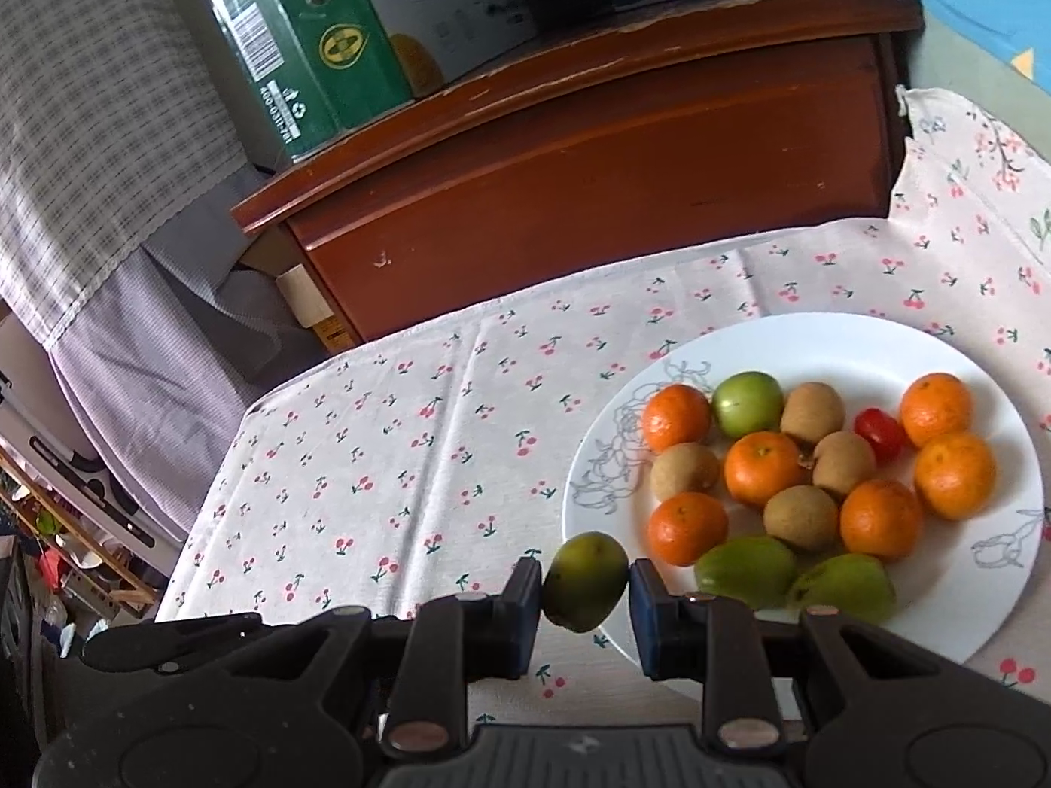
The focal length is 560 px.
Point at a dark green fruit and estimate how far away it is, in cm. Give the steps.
Pixel: (588, 573)
Edges: (565, 628), (605, 534)
Span in pixels = sqrt((605 - 565)^2 + (628 - 534)^2) = 102 px
Physical span: about 2.5 cm
Depth = focal length * physical span / span in pixels = 560 * 2.5 / 102 = 13.7 cm
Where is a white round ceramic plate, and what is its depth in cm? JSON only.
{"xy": [964, 577], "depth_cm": 15.9}
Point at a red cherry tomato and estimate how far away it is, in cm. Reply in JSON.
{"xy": [876, 427], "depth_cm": 20.3}
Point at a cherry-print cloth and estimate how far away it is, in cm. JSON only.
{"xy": [395, 479], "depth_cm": 32.0}
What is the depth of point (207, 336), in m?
0.509
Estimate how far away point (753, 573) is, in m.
0.179
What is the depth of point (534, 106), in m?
0.295
